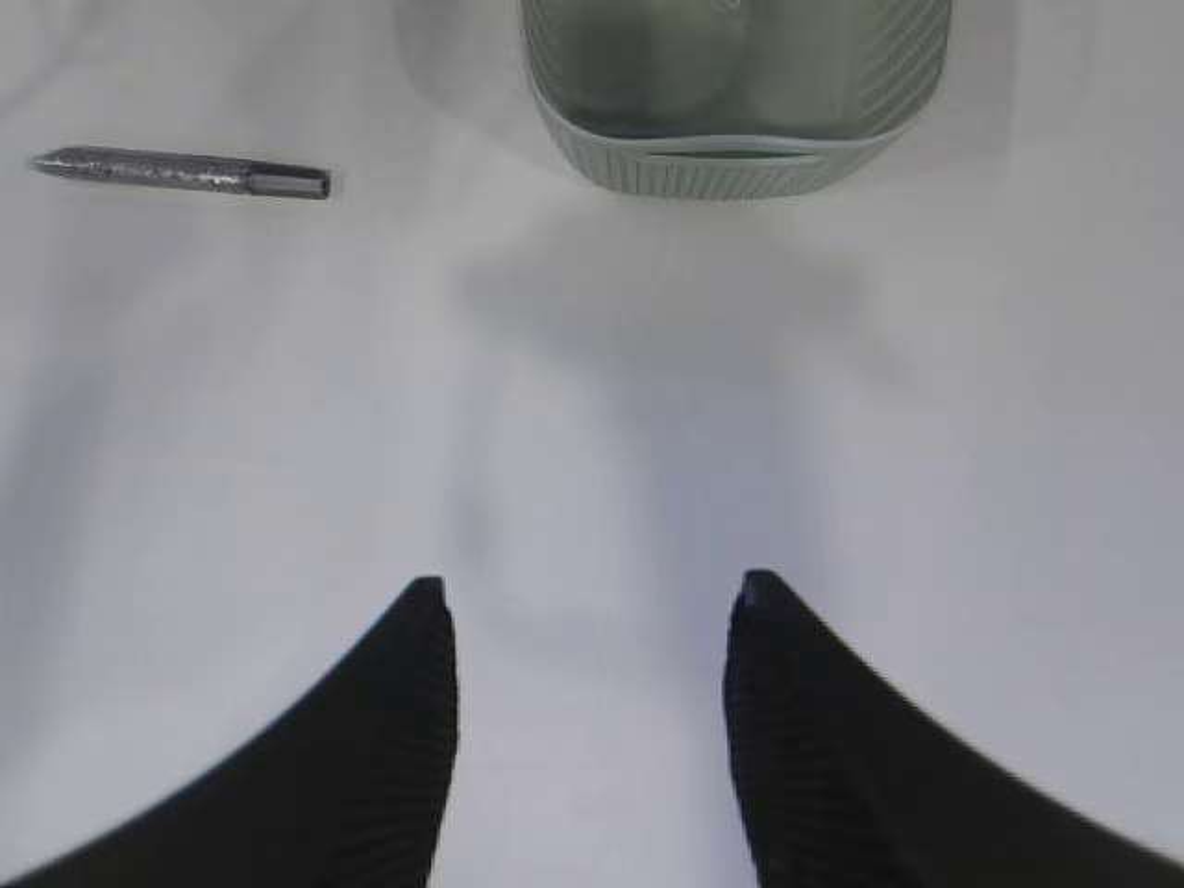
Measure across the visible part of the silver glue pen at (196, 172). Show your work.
Real span ≈ 13.3 cm
Edge pixels: (34, 159), (329, 184)
Apparent span = √((329 - 34)² + (184 - 159)²) = 296 px
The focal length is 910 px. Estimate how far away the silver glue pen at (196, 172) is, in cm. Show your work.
Distance = focal length · real span / apparent span = 910 · 13.3 / 296 = 40.9 cm
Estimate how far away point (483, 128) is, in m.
0.409
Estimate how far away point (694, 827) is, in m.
0.374
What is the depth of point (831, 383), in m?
0.393
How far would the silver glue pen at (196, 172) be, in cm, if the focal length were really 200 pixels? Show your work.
Distance = focal length · real span / apparent span = 200 · 13.3 / 296 = 9.0 cm
